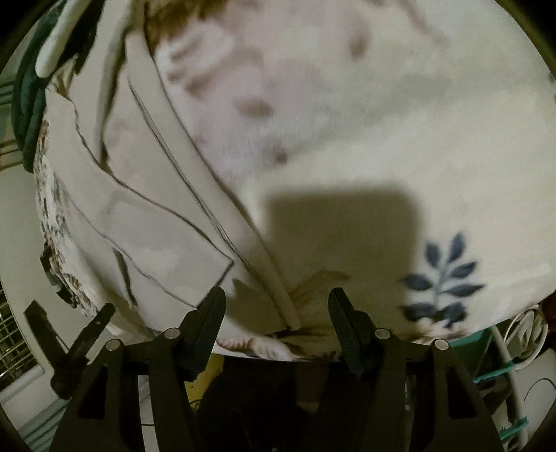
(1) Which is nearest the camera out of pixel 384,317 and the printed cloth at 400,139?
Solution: printed cloth at 400,139
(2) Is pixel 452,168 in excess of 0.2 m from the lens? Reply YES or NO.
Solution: NO
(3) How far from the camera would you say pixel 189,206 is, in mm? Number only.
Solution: 156
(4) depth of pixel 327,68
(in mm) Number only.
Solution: 89
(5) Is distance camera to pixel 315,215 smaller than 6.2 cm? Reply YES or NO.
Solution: NO
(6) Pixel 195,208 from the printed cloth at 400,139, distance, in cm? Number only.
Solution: 14.9
